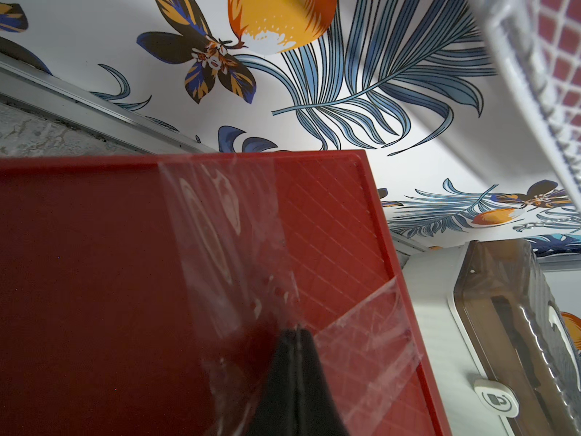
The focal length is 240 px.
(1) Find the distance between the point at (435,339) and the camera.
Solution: 43.3 cm
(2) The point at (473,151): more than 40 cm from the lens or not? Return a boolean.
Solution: false
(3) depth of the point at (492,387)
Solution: 37.7 cm
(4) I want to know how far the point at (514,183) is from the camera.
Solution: 35.1 cm
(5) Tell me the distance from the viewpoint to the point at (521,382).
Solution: 35.7 cm
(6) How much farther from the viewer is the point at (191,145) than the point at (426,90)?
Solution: 8.1 cm
